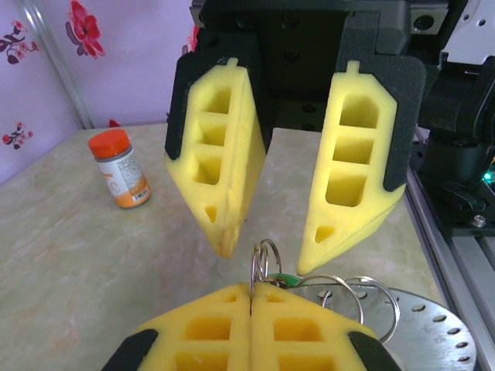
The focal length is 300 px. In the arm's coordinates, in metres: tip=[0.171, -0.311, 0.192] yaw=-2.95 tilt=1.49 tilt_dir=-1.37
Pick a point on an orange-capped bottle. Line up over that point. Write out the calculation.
Orange-capped bottle: at (120, 168)
Where the gripper would land: below the picture
Gap right in the picture ≈ -0.201 m
Gap up in the picture ≈ 0.293 m
Picture right, in the arm's axes = (cos(yaw), sin(yaw)) = (cos(-2.95), sin(-2.95)) = (-0.982, -0.190)
Picture up, in the arm's axes = (-sin(yaw), cos(yaw)) = (0.190, -0.982)
Move = gap right × picture right + gap up × picture up = -0.201 × (-0.982, -0.190) + 0.293 × (0.190, -0.982) = (0.253, -0.250) m
New position = tip + move = (0.171, -0.311) + (0.253, -0.250) = (0.424, -0.561) m
Length of the move = √(0.253² + (-0.250)²) = 0.356 m
Lined up to begin with (within 0.02 m)? 0.356 ≥ 0.02, so no
